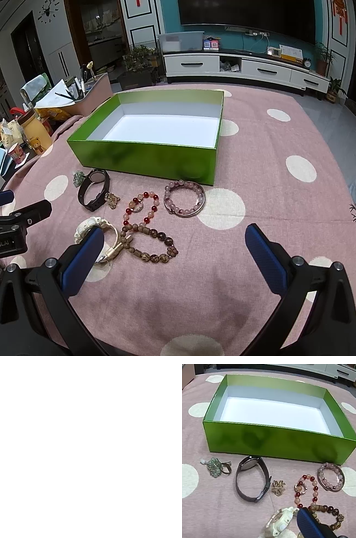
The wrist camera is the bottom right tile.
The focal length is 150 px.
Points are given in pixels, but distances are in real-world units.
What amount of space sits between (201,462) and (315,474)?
0.212 metres

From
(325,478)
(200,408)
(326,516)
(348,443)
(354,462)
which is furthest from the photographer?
(200,408)

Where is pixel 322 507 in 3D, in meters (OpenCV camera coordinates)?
(0.091, 0.088, 0.221)

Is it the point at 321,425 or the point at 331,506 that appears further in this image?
the point at 321,425

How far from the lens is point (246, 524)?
192 mm

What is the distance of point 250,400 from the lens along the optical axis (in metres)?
0.390

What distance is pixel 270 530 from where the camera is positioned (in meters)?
0.168

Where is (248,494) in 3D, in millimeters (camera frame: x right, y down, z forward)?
(-31, 67, 223)

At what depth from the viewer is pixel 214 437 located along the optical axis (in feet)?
0.763

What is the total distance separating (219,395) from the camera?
294 mm

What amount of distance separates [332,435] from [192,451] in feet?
0.826

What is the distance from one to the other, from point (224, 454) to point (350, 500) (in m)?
0.257

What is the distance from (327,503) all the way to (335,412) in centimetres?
21.6

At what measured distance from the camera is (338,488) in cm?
25.4

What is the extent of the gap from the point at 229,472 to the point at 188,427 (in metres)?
0.158

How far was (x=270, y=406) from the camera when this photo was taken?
38.7 centimetres

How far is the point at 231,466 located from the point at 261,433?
79 mm

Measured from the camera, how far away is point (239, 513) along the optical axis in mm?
201

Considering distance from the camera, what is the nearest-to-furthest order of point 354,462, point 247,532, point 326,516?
1. point 247,532
2. point 326,516
3. point 354,462

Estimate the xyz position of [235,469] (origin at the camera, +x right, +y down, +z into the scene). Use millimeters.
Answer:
(-58, 31, 249)

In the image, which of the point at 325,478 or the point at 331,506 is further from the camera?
the point at 325,478

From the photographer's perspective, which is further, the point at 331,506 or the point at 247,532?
the point at 331,506

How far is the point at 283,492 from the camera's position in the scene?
23.7 centimetres
